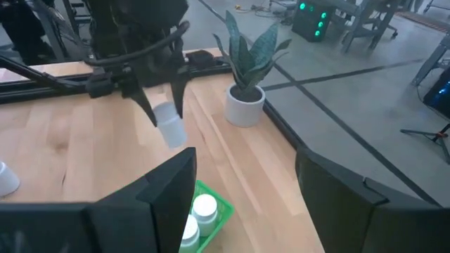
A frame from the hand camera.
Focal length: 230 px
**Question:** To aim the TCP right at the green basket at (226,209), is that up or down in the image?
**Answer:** Down

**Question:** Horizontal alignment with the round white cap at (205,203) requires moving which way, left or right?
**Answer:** Left

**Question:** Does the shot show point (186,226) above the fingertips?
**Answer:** No

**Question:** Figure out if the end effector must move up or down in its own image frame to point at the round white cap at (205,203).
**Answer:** Down

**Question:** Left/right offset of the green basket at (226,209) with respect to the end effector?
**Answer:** Left: 0.9cm

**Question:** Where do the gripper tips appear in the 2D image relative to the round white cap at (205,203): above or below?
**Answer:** Above

